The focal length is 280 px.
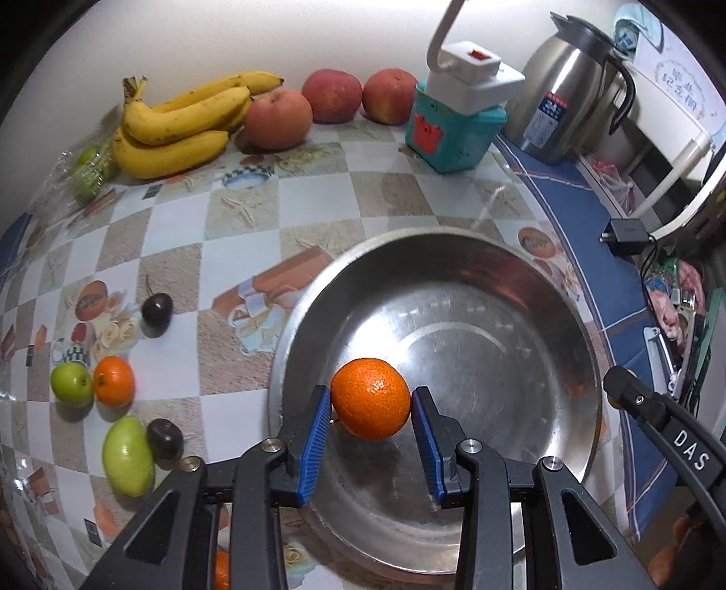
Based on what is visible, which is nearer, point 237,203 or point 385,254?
point 385,254

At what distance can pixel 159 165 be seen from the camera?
0.659 feet

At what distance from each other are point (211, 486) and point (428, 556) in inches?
5.42

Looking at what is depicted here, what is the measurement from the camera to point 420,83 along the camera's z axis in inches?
7.80

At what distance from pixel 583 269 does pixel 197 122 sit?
447mm

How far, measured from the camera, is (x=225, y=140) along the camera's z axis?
0.22 meters

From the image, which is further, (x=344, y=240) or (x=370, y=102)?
(x=370, y=102)

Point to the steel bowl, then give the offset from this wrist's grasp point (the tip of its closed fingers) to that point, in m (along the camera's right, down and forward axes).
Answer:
[536,317], offset (0.138, -0.036, 0.068)

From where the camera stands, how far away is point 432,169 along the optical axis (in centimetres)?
26.2

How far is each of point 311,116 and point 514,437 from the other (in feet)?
1.14

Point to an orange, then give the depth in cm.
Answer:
(370, 398), 11.3 cm

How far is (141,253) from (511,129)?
509 millimetres

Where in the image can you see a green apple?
(71, 384)

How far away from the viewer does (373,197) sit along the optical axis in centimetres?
23.1

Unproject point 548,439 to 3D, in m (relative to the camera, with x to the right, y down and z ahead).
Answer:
(0.142, 0.094, 0.170)

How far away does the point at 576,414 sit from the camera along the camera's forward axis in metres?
0.17

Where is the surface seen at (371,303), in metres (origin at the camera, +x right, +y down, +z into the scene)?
(0.003, -0.011, 0.188)

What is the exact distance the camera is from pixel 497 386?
184mm

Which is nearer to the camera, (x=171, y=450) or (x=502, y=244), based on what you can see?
(x=171, y=450)

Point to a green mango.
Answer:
(127, 455)

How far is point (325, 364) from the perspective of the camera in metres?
0.17
